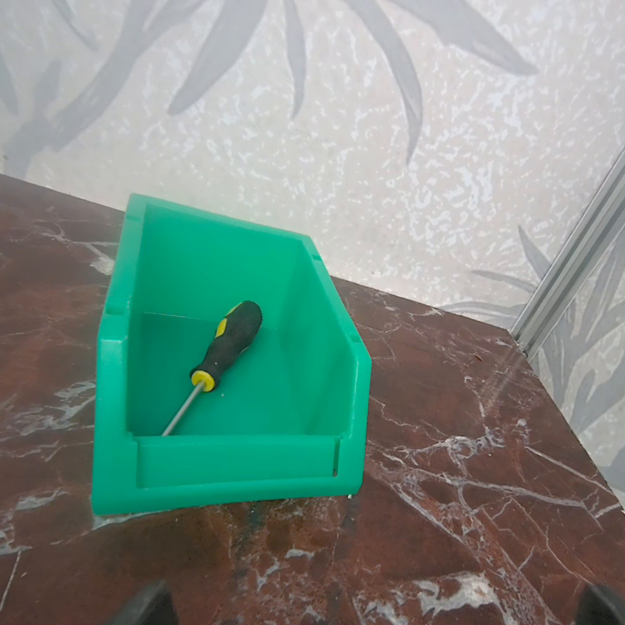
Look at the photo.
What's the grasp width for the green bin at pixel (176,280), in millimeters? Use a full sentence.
The real width of the green bin at pixel (176,280) is roughly 120 mm.
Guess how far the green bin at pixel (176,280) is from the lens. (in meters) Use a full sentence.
The depth of the green bin at pixel (176,280) is 0.292 m.
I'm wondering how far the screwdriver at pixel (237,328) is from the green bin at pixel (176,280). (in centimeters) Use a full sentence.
The distance from the green bin at pixel (176,280) to the screwdriver at pixel (237,328) is 5.6 cm.
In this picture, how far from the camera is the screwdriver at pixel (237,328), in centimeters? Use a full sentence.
The screwdriver at pixel (237,328) is at a depth of 28.5 cm.
